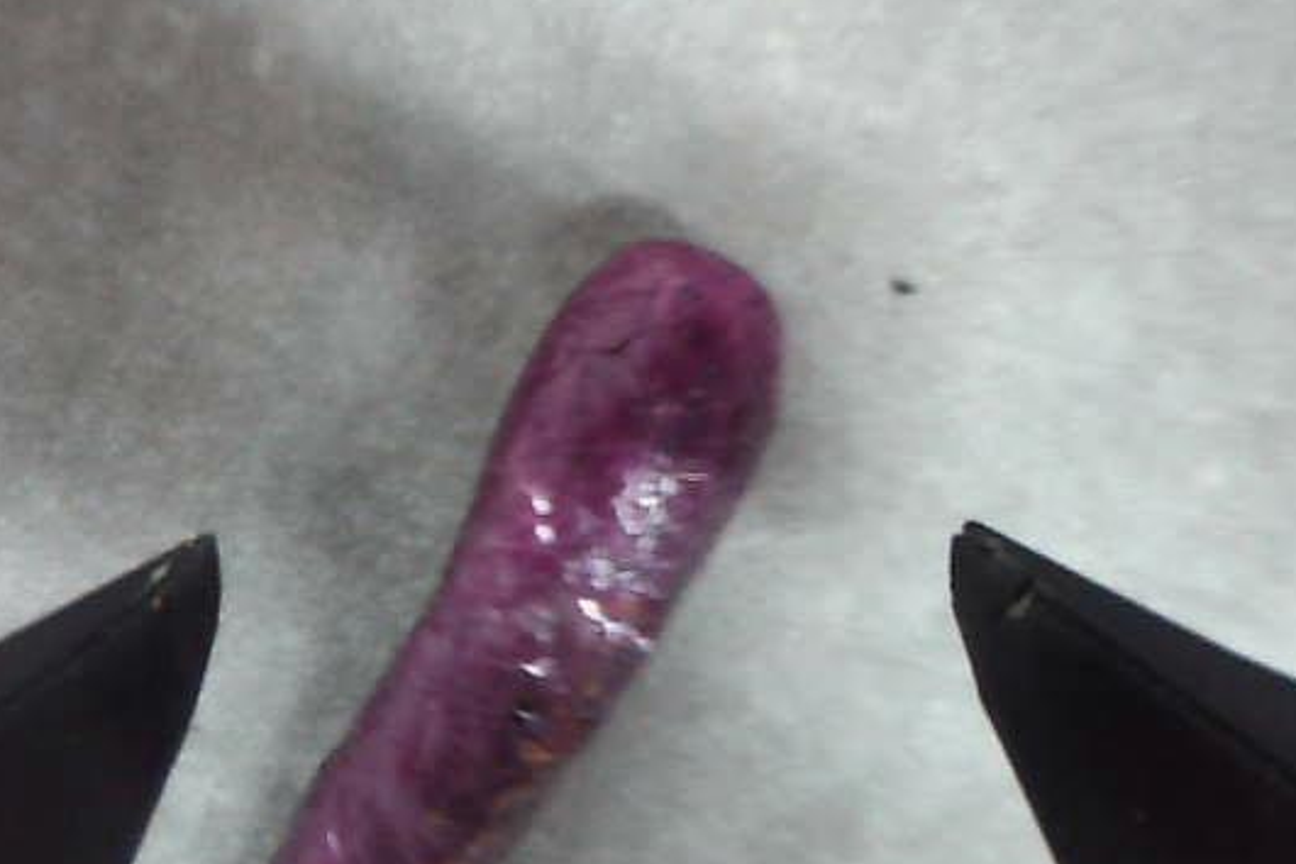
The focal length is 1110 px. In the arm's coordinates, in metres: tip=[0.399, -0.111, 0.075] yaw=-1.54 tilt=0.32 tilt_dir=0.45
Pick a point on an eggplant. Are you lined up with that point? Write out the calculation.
Eggplant: at (572, 586)
Where the gripper would land: (615, 515)
Error right in the image ~ -0.006 m
Error up in the image ~ -0.010 m
Image right, in the arm's axes = (cos(yaw), sin(yaw)) = (cos(-1.54), sin(-1.54)) = (0.031, -1.000)
Image up, in the arm's axes = (-sin(yaw), cos(yaw)) = (1.000, 0.031)
Move = error right * image right + error up * image up = -0.006 * (0.031, -1.000) + (-0.010) * (1.000, 0.031) = (-0.010, 0.006) m
New position = tip + move = (0.399, -0.111) + (-0.010, 0.006) = (0.389, -0.105) m
Distance to move = sqrt((-0.010)**2 + 0.006**2) = 0.012 m
Lined up (within 0.02 m)? 0.012 < 0.02, so yes
